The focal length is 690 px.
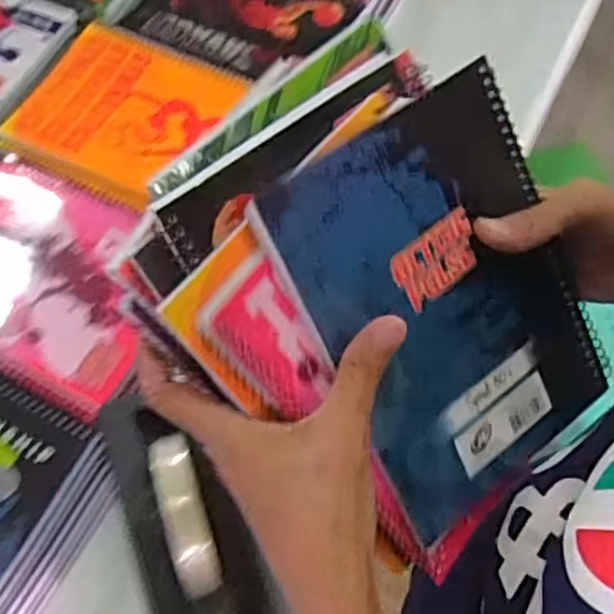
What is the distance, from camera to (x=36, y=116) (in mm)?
548

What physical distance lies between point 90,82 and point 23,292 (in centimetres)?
20.1

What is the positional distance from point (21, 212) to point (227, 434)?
295 mm

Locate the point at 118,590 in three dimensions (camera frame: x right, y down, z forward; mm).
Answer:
(-128, 192, 454)

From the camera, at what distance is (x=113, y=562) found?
18.00 inches

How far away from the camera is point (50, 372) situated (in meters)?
0.452

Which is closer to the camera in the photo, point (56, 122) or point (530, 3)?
point (56, 122)

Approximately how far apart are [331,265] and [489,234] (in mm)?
81

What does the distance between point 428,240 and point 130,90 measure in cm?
34.7

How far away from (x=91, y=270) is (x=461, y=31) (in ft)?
1.700

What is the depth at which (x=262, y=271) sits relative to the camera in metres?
0.285

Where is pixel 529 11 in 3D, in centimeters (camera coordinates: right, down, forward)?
(23.9, -32.1, 78.2)

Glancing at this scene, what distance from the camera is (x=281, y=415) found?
0.973 ft

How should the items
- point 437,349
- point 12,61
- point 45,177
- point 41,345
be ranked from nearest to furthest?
point 437,349, point 41,345, point 45,177, point 12,61

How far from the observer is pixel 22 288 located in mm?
473

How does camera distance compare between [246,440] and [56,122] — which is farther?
[56,122]

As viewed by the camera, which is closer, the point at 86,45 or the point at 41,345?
the point at 41,345

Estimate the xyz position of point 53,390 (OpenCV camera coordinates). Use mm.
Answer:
(-169, 56, 446)

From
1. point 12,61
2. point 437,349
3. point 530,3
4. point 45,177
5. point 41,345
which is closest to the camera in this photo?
point 437,349

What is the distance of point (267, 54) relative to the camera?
60.1 centimetres

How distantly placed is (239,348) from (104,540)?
0.832 feet

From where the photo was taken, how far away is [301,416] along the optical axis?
297 millimetres

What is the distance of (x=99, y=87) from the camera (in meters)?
0.565
